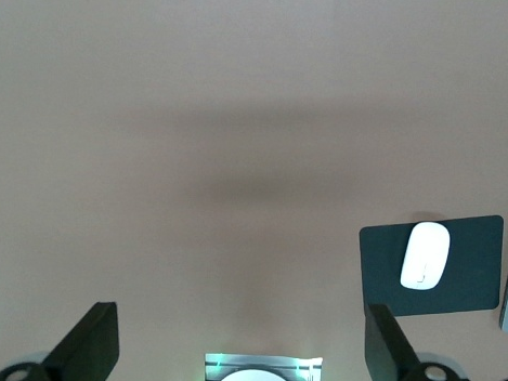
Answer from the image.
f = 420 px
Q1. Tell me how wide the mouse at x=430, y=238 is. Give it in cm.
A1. 5.8

